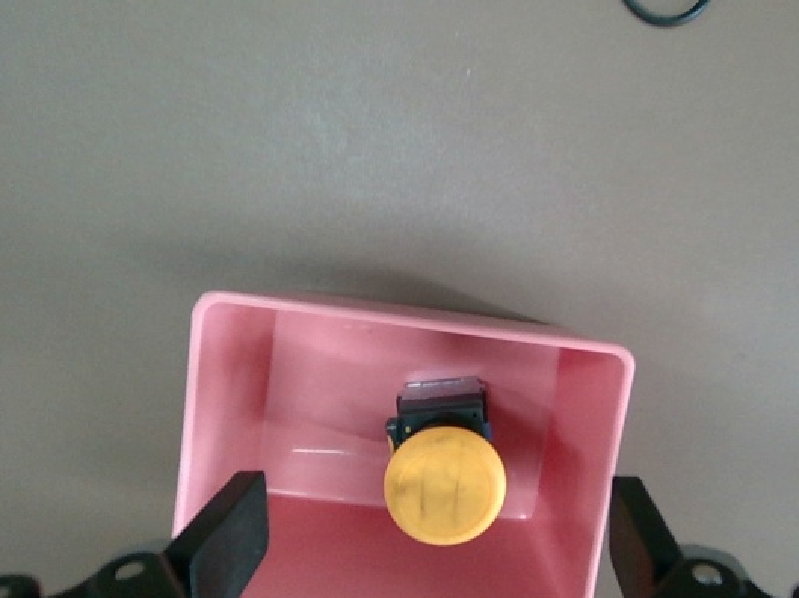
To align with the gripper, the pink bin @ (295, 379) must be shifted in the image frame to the right.
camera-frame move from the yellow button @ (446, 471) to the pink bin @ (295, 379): 7 cm left, 2 cm up and 7 cm forward
